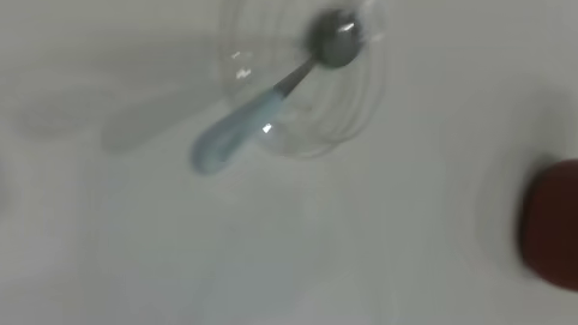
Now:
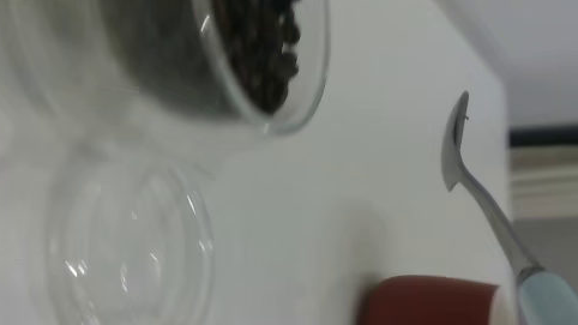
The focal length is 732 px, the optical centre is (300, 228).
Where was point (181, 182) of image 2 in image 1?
[371, 7]
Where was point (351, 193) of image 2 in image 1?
[541, 72]
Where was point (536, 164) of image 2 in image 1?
out of view
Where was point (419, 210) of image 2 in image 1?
out of view
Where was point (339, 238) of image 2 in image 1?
[520, 110]
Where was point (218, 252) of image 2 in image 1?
[395, 80]
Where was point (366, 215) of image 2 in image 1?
[554, 98]
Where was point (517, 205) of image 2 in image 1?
out of view
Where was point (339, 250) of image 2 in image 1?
[518, 121]
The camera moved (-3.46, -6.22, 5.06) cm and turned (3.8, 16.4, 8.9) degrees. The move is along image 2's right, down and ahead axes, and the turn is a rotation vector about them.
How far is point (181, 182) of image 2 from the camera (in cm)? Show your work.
In image 1: (371, 7)
Lens distortion: small
With the camera's turn undone = (371, 7) rotated by (-3.8, -16.4, -8.9) degrees = (129, 63)
Disparity in y = 63 − 182 = -119 px
Pixels from centre = 63 − 228 = -165 px
Depth = (focal length × move down − pixels from centre × move ahead) / disparity = (732 × (-6.22) − (-165) × 5.06) / (-119) = (-4553.04 − (-834.9)) / (-119) = -3718.14 / (-119) = 31.2 cm
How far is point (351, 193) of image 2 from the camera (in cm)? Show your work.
In image 1: (541, 72)
Lens distortion: small
With the camera's turn undone = (541, 72) rotated by (-3.8, -16.4, -8.9) degrees = (301, 111)
Disparity in y = 111 − 193 = -82 px
Pixels from centre = 111 − 228 = -117 px
Depth = (focal length × move down − pixels from centre × move ahead) / disparity = (732 × (-6.22) − (-117) × 5.06) / (-82) = (-4553.04 − (-592.02)) / (-82) = -3961.02 / (-82) = 48.3 cm
